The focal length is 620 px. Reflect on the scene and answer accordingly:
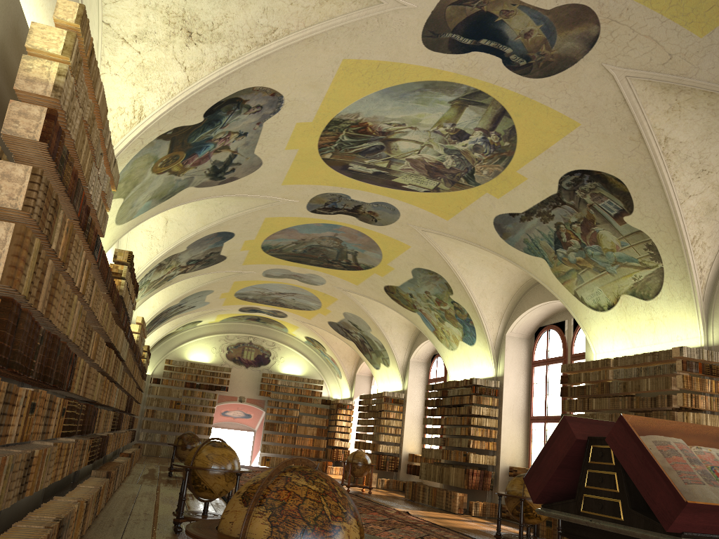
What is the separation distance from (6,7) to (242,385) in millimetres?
29720

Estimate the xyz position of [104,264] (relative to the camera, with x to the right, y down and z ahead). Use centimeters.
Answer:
(-365, -24, 891)

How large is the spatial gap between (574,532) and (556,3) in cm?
664

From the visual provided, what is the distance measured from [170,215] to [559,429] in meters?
12.5

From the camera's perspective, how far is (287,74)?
9524 mm

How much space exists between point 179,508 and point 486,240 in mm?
9580

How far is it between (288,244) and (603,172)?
10.6 metres

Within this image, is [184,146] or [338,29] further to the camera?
[184,146]

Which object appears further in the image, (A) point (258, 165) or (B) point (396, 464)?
(B) point (396, 464)

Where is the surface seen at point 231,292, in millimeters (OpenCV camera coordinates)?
(-5399, 437, 26228)

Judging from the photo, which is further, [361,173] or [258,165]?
[361,173]

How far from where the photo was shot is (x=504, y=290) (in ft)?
59.8

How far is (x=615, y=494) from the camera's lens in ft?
15.0

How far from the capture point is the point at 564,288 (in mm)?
14746

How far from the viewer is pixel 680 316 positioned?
12.1m

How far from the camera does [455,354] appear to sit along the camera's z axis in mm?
21155

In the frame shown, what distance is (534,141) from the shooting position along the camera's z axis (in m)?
11.4

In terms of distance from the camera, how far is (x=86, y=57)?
18.0 feet

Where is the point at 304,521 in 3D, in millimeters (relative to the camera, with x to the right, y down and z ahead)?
(-308, 1340, 3476)

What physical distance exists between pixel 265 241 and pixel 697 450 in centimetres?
1584

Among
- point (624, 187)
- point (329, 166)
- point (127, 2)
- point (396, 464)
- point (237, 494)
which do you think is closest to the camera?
point (237, 494)

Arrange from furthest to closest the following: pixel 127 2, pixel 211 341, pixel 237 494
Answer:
pixel 211 341, pixel 127 2, pixel 237 494

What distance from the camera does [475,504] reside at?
17.1 metres
